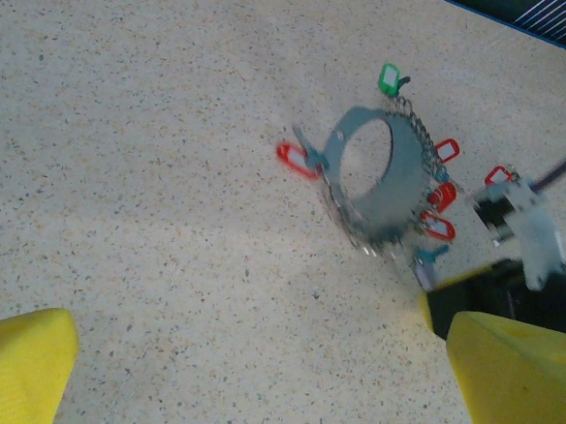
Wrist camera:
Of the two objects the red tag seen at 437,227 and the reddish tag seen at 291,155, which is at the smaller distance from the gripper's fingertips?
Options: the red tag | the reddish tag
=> the reddish tag
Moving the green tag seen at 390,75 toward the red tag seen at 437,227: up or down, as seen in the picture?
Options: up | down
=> down
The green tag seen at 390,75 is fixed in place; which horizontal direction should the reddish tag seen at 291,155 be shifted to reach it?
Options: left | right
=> right
